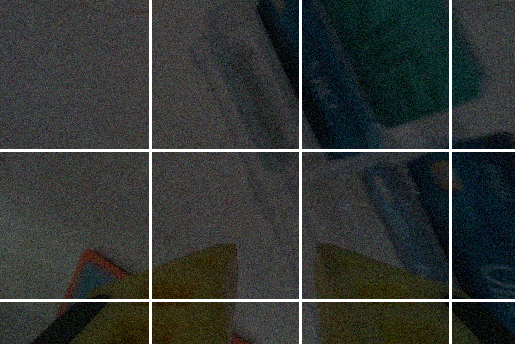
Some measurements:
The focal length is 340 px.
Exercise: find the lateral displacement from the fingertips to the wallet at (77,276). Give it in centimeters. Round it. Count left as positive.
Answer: +15
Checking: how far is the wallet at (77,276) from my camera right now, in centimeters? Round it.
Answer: 26
